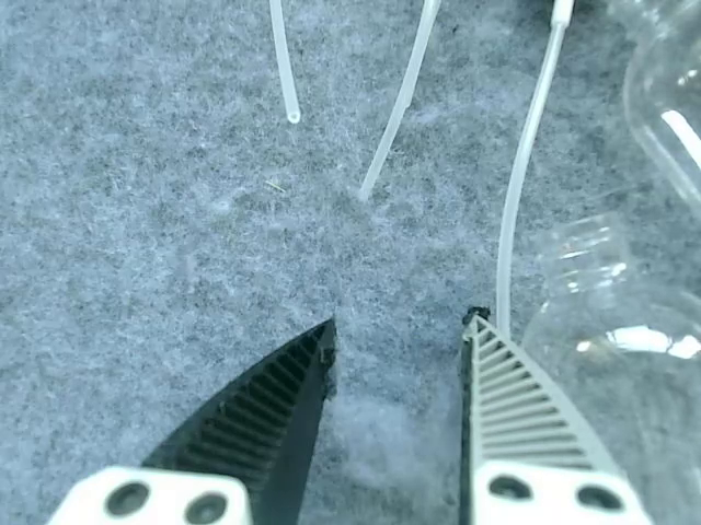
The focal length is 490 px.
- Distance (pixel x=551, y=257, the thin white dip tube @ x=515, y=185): 0.02 meters
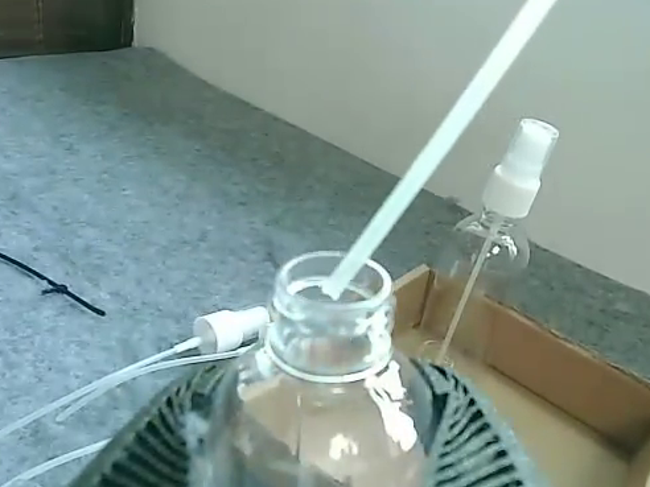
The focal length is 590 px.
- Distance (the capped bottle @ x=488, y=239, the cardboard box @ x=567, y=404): 0.11 meters
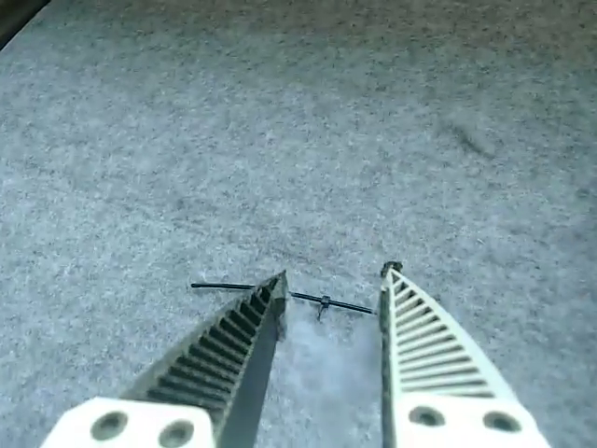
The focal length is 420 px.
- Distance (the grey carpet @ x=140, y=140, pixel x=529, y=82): 0.26 meters
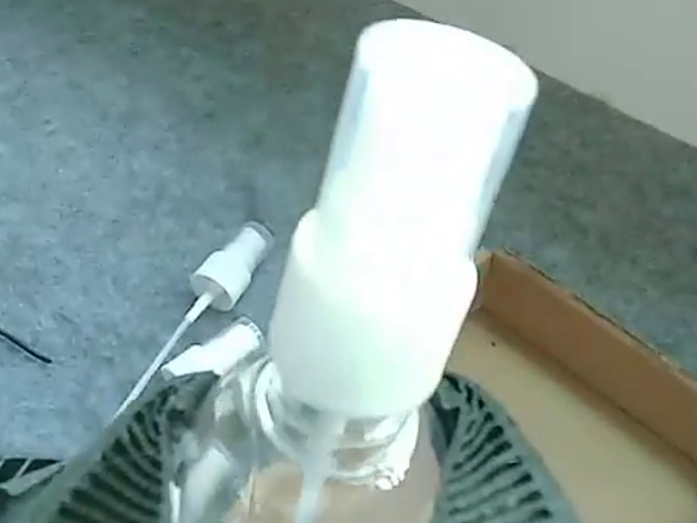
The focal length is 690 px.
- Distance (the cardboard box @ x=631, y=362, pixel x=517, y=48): 0.22 meters
